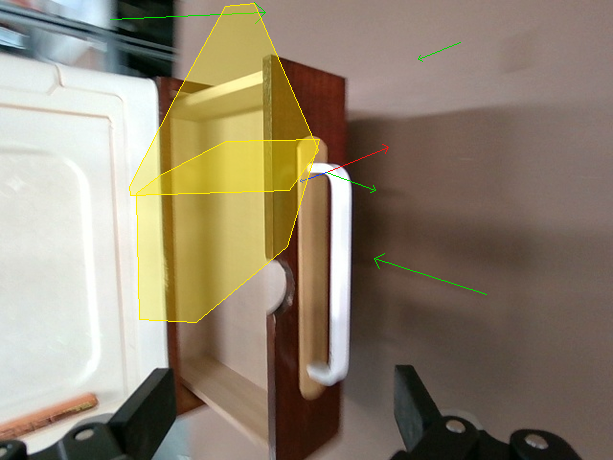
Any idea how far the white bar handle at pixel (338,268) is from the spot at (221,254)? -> 19.6 cm
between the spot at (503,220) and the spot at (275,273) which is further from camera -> the spot at (503,220)
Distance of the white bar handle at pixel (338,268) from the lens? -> 27.8 cm
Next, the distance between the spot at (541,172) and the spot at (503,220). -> 4.9 cm
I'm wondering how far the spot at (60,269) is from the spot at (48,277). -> 1.0 cm
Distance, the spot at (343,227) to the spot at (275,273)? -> 6.1 cm
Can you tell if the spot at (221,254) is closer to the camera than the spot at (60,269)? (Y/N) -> N
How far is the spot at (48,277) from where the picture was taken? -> 30.5 cm
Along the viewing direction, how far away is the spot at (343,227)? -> 27.1 cm
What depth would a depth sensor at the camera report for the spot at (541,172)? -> 29.5 cm
